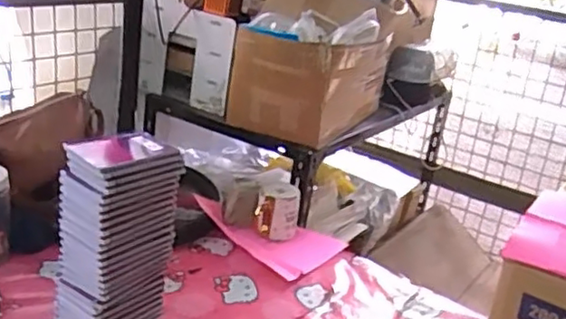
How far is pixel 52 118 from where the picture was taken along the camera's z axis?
1.23 meters

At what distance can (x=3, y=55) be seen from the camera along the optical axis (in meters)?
1.26

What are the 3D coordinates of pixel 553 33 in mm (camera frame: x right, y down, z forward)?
(749, -349, 1754)

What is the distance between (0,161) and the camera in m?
1.08

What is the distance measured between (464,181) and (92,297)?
142.3cm

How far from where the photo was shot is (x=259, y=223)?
4.096 feet

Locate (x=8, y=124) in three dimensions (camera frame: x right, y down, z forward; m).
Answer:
(-0.516, -0.066, 1.212)

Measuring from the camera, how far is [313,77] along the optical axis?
123.5 cm

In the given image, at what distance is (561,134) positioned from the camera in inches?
72.43

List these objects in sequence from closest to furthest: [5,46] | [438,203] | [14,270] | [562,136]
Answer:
[14,270] < [5,46] < [562,136] < [438,203]

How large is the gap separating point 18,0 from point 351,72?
684 millimetres

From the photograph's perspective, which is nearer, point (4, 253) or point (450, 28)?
point (4, 253)

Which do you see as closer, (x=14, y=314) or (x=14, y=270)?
(x=14, y=314)

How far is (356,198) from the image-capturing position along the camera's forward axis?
1.64 m

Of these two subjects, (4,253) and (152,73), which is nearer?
(4,253)

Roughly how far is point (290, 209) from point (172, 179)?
0.41 meters

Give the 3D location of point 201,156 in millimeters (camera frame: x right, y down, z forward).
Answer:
(-233, -9, 1835)

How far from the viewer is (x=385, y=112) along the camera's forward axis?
1.67m

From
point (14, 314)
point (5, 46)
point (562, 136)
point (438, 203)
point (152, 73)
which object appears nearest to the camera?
point (14, 314)

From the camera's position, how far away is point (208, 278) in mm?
1107

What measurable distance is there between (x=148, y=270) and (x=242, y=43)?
567 millimetres

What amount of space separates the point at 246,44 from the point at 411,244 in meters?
0.92

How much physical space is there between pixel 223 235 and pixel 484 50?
41.29 inches
